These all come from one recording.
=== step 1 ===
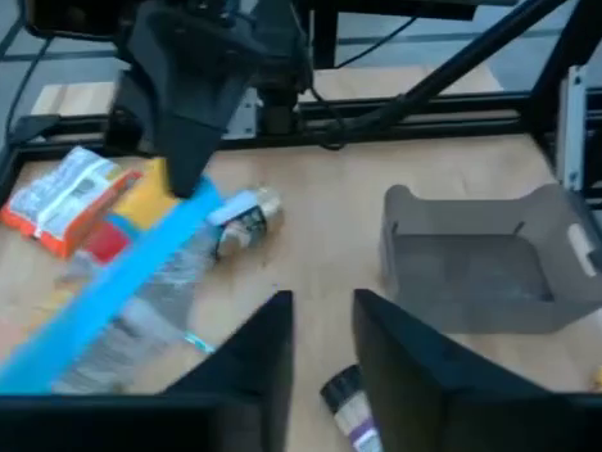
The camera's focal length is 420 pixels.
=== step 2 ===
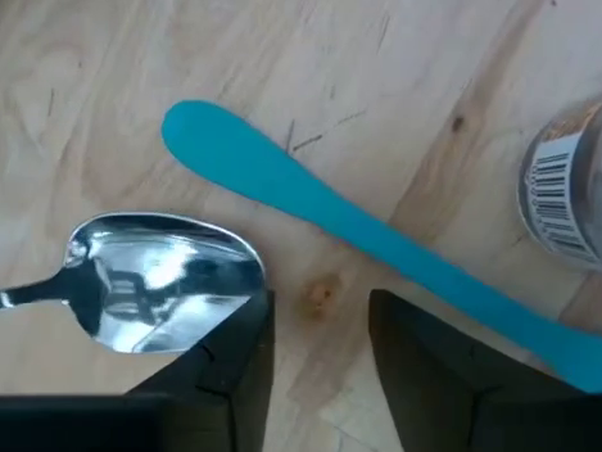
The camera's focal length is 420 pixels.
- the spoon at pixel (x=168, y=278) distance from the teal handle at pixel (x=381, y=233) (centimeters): 5.9
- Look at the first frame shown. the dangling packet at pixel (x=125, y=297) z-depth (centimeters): 16.6
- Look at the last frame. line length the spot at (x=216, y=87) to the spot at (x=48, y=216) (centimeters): 6.7
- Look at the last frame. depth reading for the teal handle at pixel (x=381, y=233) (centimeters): 10.4
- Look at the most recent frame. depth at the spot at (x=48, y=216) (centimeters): 12.4
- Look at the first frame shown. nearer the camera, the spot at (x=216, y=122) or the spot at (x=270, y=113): spot at (x=216, y=122)
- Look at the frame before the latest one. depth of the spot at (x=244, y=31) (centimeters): 19.7
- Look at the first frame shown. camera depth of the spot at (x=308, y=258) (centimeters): 47.7
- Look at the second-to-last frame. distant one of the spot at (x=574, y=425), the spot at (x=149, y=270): spot at (x=149, y=270)
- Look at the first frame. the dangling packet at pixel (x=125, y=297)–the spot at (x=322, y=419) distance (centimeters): 26.9
